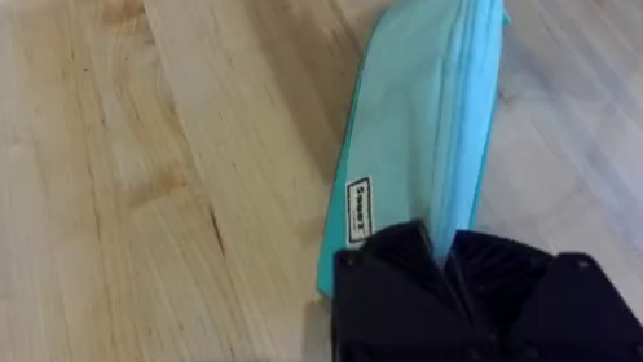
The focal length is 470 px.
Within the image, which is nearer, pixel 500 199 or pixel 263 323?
pixel 263 323

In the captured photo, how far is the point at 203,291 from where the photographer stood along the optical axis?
27.0 centimetres

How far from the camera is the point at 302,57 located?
0.340m

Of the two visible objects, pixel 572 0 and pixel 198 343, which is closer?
pixel 198 343

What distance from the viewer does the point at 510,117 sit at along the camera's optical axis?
31.9 cm

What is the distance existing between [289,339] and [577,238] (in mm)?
183

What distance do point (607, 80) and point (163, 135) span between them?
30.9 cm

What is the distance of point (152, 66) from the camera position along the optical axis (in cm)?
33.7

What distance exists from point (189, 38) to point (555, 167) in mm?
269

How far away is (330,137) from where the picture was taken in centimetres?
31.2

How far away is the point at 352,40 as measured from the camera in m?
0.346

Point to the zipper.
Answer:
[475,71]

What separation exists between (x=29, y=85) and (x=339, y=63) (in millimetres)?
216

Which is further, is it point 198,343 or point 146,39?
point 146,39

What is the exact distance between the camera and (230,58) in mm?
340

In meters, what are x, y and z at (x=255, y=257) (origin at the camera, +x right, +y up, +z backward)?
(-0.039, -0.046, -0.278)

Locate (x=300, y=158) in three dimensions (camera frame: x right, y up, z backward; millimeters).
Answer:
(-13, 15, -306)

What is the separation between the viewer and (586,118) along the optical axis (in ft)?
1.046
